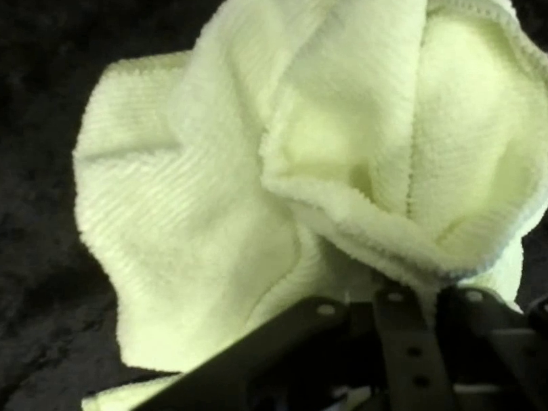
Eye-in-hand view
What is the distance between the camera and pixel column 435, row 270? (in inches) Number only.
5.1

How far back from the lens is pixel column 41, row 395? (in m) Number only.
0.203

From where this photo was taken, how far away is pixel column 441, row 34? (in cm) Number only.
13.4

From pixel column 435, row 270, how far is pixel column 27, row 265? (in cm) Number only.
14.3

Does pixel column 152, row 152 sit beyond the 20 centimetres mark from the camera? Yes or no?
no

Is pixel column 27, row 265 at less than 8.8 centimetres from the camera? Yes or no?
no

